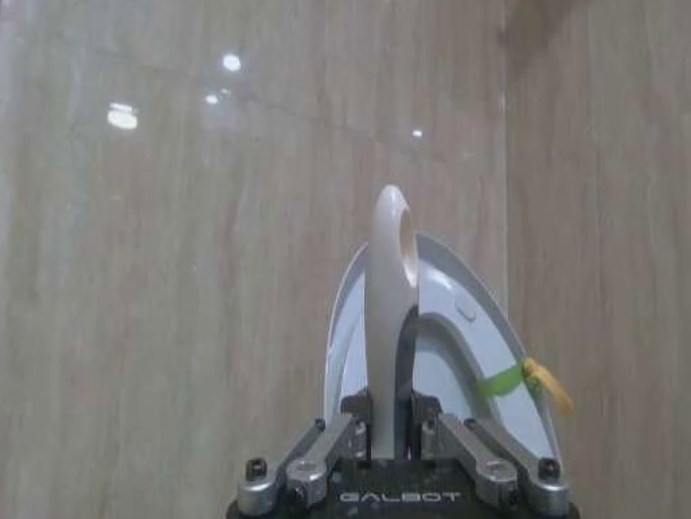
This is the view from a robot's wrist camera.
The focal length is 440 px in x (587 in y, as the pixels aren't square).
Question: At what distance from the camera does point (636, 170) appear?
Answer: 86.8 centimeters

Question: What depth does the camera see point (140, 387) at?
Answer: 76.3 centimeters

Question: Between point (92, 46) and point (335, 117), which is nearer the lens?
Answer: point (92, 46)

